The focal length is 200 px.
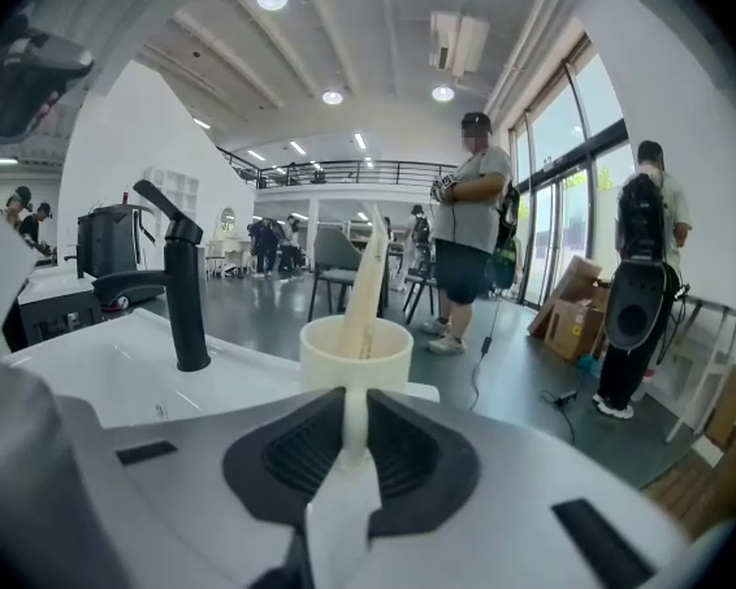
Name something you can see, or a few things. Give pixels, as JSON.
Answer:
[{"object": "cream cup", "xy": [358, 353]}, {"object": "black faucet", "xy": [181, 297]}]

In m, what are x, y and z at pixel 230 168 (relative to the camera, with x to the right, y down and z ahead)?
(-3.214, -3.005, 3.537)

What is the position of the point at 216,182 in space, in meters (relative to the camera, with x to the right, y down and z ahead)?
(-3.301, -2.474, 3.257)

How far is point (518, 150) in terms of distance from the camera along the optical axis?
12.597 feet

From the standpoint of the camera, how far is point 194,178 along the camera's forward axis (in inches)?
105.14

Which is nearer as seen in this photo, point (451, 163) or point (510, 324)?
point (510, 324)

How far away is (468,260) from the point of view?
1205 mm

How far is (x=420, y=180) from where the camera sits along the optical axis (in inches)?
226.56

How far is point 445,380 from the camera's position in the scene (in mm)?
1132

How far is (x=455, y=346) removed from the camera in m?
1.456

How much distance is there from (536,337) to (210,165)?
629.7 cm

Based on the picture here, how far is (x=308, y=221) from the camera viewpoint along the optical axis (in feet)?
21.299

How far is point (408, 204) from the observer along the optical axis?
20.366ft

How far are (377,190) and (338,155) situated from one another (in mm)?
2664

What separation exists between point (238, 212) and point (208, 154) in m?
1.611

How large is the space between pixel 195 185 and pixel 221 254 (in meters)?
1.540

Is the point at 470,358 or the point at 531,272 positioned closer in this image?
the point at 470,358

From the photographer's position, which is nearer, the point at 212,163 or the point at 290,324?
the point at 290,324
